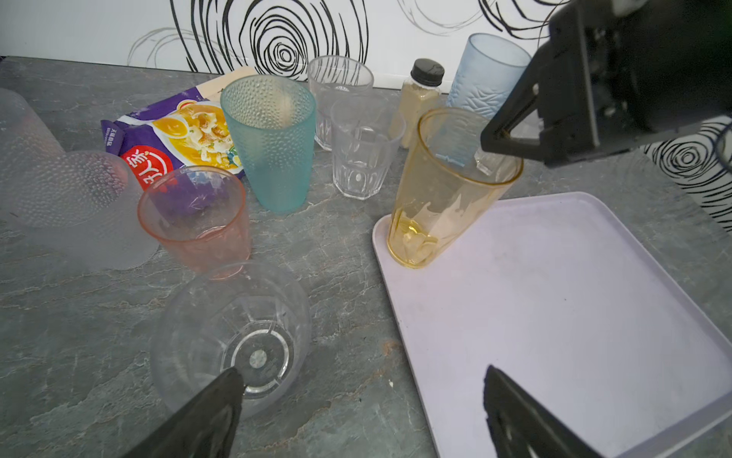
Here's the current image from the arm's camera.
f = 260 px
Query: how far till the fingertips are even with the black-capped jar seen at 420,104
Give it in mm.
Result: 322 mm
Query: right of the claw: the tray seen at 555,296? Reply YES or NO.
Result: YES
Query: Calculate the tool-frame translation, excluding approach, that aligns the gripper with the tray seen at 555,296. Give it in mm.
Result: right by 228 mm; down by 110 mm
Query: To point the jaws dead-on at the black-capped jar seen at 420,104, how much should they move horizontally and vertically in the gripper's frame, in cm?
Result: right by 8.1 cm; up by 7.8 cm
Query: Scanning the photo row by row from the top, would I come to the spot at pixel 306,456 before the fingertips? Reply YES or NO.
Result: NO
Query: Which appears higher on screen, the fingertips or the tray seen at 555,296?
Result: the tray seen at 555,296
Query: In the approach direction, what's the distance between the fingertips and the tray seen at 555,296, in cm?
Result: 17.4 cm
